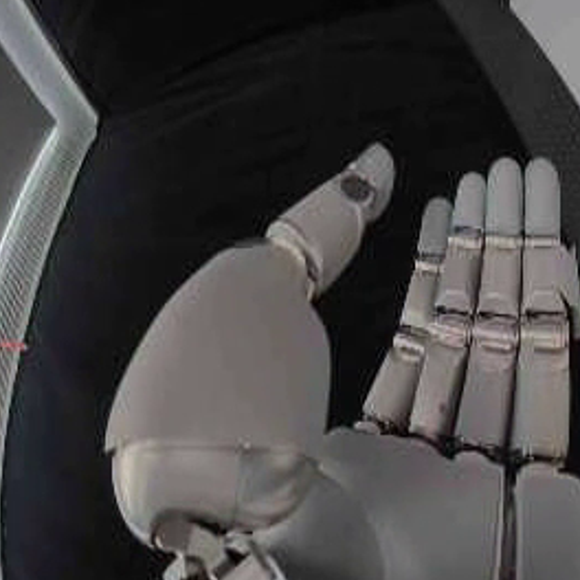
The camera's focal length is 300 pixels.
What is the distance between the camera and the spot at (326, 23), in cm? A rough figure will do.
106 centimetres

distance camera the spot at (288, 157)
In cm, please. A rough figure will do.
82 centimetres

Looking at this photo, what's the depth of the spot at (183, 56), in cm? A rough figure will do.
122 centimetres

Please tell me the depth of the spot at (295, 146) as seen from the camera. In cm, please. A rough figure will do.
83 centimetres

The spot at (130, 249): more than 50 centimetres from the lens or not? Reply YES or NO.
YES

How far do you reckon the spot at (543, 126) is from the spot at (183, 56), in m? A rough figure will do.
1.46 metres

